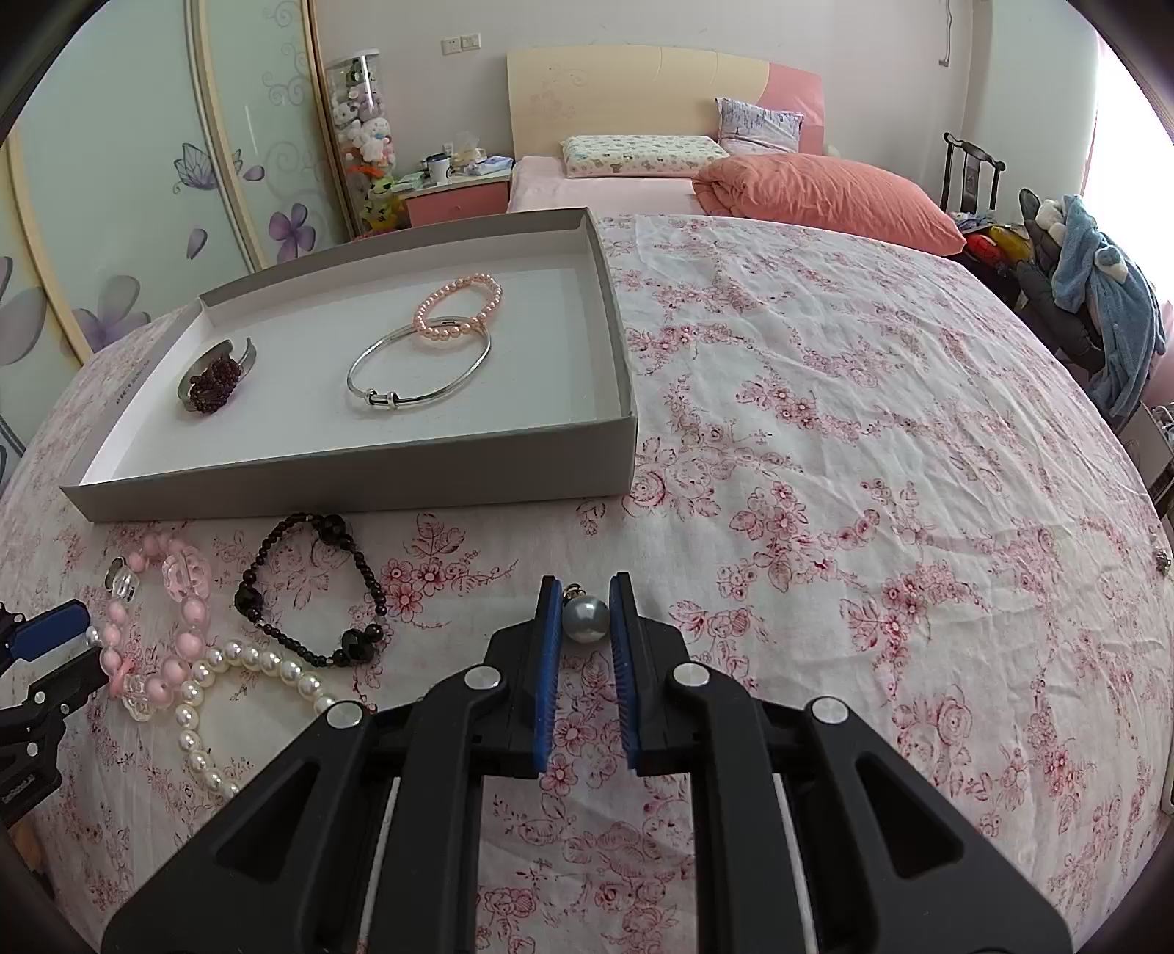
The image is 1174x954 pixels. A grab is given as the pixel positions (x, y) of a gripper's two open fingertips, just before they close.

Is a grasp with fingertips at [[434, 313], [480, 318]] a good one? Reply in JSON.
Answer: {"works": false, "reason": "too_narrow"}

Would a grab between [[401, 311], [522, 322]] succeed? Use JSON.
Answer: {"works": true}

